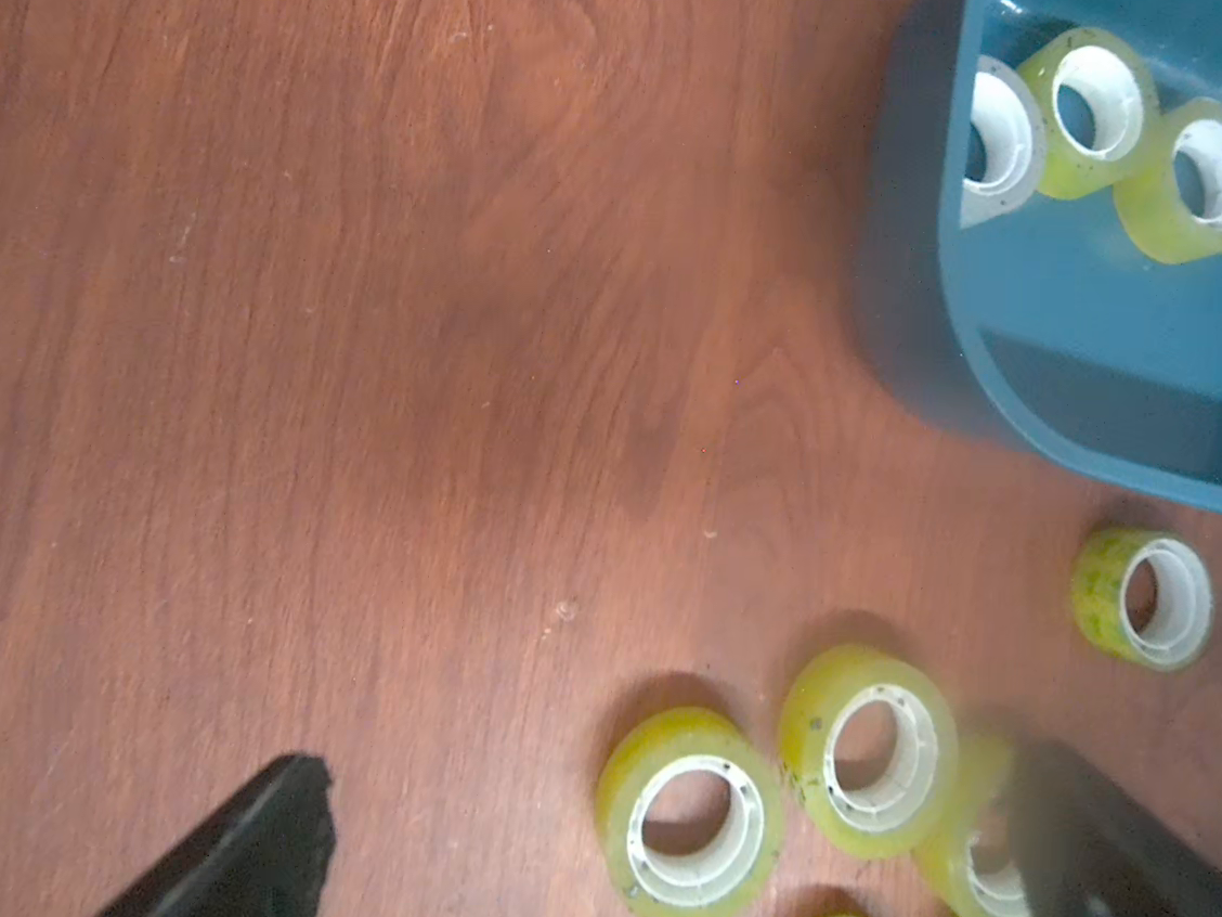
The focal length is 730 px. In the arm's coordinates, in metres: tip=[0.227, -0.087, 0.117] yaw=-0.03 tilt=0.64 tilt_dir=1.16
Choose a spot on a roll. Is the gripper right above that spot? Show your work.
Roll: at (683, 892)
Spot straight below the gripper: (574, 602)
Offset right in the picture ≈ 0.027 m
Offset up in the picture ≈ -0.067 m
Picture right, in the arm's axes = (cos(yaw), sin(yaw)) = (cos(-0.03), sin(-0.03)) = (1.000, -0.030)
Picture up, in the arm's axes = (-sin(yaw), cos(yaw)) = (0.030, 1.000)
Move = offset right × picture right + offset up × picture up = 0.027 × (1.000, -0.030) + (-0.067) × (0.030, 1.000) = (0.025, -0.068) m
New position = tip + move = (0.227, -0.087) + (0.025, -0.068) = (0.252, -0.155) m
Length of the move = √(0.025² + (-0.068)²) = 0.072 m
Lined up (within 0.02 m)? 0.072 ≥ 0.02, so no
